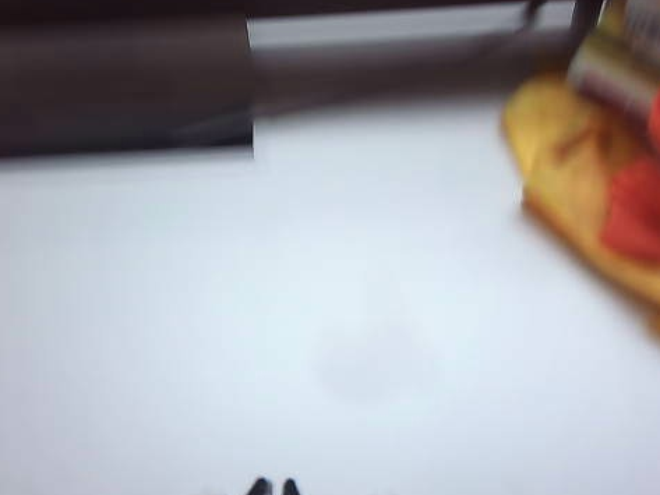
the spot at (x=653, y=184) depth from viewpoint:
0.460 meters
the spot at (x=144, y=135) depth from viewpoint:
0.567 meters
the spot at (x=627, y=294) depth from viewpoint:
0.455 meters
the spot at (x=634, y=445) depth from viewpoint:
0.397 meters
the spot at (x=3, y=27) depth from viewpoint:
0.559 meters
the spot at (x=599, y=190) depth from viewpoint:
0.483 meters
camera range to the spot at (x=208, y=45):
0.557 meters
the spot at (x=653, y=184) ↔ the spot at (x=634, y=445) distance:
0.185 meters
